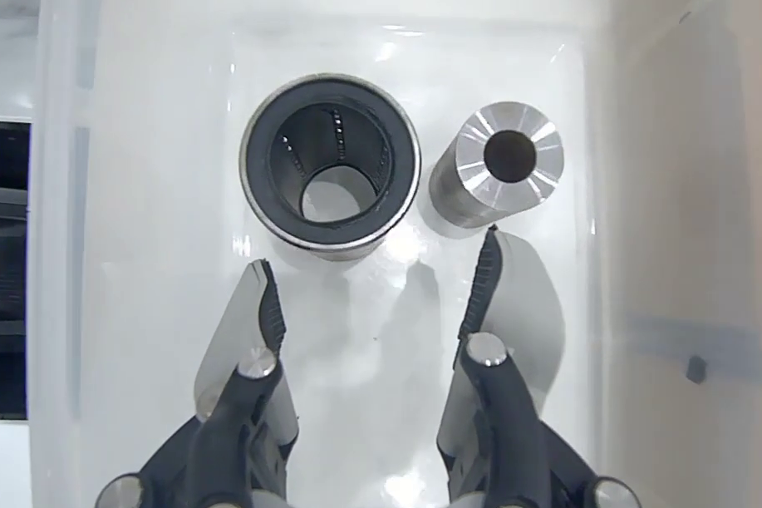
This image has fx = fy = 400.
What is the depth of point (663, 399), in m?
0.144
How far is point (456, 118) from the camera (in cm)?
18.2
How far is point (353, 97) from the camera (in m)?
0.111
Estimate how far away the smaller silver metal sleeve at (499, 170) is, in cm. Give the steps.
Physical size ≈ 3.6 cm
Edge pixels: (454, 139), (543, 200)
Size in the image = sqrt((543 - 454)^2 + (200 - 139)^2) = 108 px
Depth = focal length * physical size / size in the image = 400 * 3.6 / 108 = 13.3 cm
